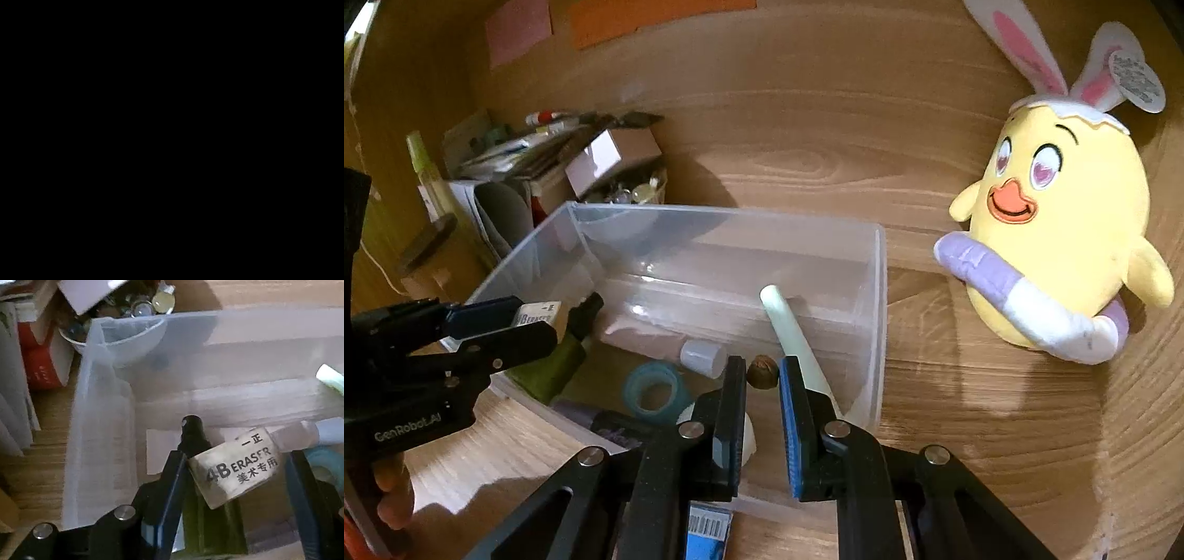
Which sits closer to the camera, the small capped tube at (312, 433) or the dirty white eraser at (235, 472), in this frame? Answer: It looks like the dirty white eraser is nearer.
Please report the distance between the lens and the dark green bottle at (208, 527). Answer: 130 millimetres from the camera.
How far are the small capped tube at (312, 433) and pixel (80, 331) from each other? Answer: approx 195 millimetres
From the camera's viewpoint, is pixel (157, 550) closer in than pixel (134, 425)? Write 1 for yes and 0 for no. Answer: 1
